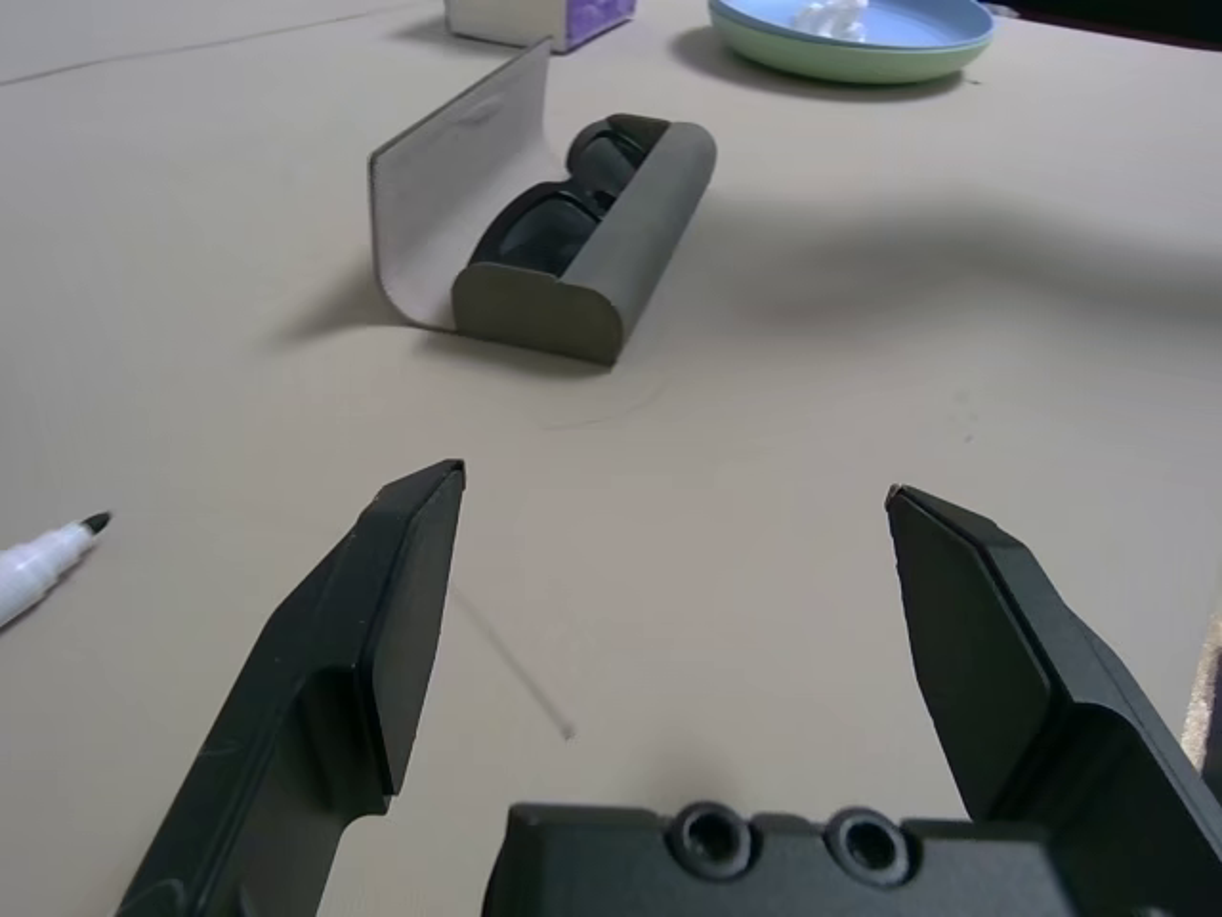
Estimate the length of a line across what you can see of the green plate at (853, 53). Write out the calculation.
Physical size ≈ 15.4 cm
Opposite edges: (725, 41), (966, 64)
Apparent size = √((966 - 725)² + (64 - 41)²) = 242 px
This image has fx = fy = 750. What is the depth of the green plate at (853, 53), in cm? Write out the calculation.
Distance = focal length · physical size / apparent size = 750 · 15.4 / 242 = 47.7 cm
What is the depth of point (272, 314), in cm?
26.5
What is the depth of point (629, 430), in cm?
22.9
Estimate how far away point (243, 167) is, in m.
0.347
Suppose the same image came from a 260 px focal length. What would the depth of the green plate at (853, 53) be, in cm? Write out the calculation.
Distance = focal length · physical size / apparent size = 260 · 15.4 / 242 = 16.5 cm
